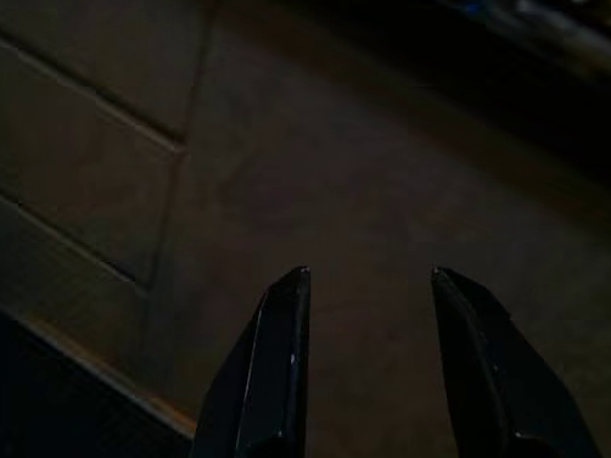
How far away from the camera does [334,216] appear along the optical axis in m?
0.48

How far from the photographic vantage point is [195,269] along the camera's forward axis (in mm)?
608

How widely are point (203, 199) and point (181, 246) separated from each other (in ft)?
0.28

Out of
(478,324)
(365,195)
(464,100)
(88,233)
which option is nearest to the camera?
(478,324)

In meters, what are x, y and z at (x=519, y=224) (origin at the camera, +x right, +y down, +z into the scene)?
(0.180, -0.004, 0.405)

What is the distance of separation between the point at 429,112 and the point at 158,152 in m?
0.30

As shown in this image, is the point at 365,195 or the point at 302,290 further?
the point at 365,195

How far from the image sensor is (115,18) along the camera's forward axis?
18.74 inches

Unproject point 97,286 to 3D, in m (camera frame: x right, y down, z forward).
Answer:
(-0.297, 0.082, 0.730)

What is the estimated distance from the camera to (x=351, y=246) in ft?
1.61

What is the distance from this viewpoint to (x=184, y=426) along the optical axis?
84.1 centimetres

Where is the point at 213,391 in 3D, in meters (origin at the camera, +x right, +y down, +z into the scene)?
(-0.013, 0.024, 0.075)

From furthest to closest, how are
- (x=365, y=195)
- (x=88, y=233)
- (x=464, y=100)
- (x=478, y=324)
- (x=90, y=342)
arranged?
(x=90, y=342), (x=88, y=233), (x=365, y=195), (x=464, y=100), (x=478, y=324)

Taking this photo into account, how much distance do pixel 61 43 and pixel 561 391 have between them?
578mm

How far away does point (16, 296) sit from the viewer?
0.87 m

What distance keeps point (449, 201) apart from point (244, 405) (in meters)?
0.38

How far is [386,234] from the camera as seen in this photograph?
0.47m

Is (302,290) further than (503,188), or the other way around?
(503,188)

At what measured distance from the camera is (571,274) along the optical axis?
16.11 inches

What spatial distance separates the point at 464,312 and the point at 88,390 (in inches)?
35.19

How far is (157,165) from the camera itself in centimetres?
54.9

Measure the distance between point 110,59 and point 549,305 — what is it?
19.07 inches

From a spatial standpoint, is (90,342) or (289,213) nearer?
(289,213)
